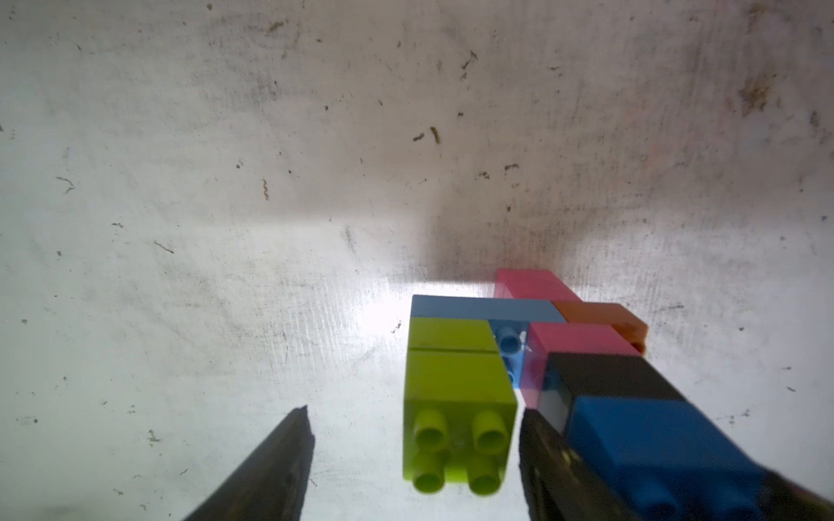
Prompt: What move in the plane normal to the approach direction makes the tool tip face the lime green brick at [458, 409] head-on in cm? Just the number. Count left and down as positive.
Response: [-1, -2]

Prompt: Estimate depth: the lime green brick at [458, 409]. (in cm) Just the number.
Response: 8

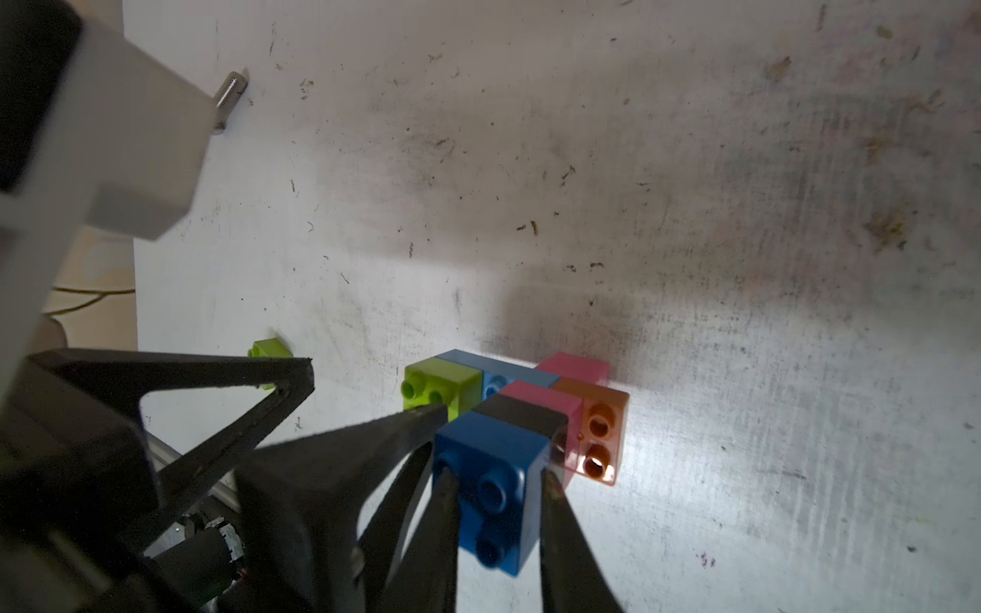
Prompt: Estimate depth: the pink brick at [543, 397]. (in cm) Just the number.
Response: 14

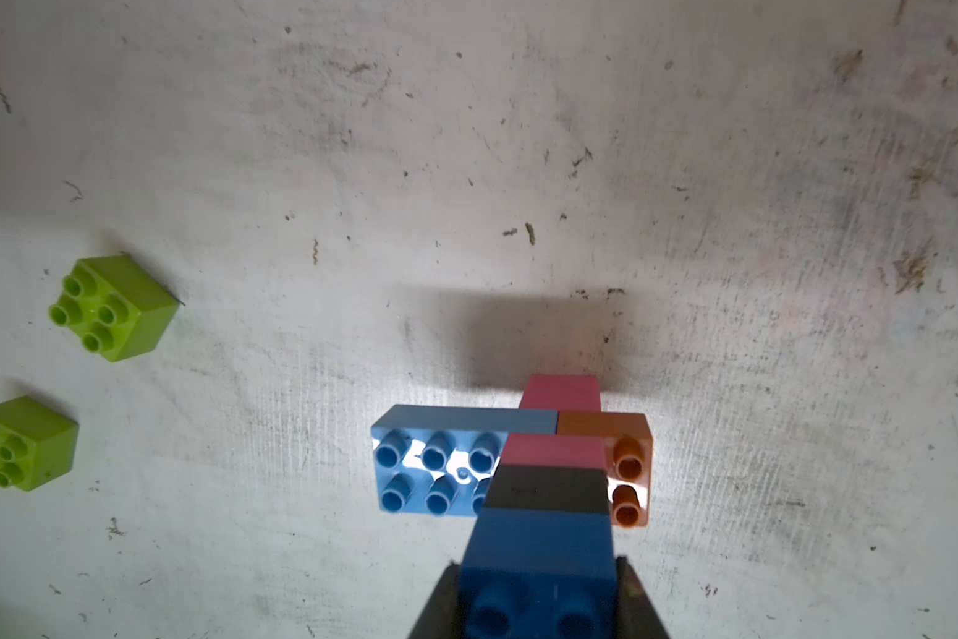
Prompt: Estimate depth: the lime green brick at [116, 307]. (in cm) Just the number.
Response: 18

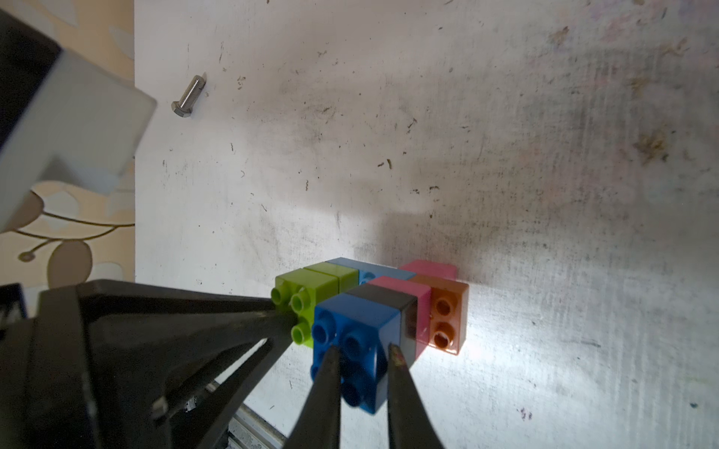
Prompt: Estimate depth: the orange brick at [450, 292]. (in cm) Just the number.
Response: 14

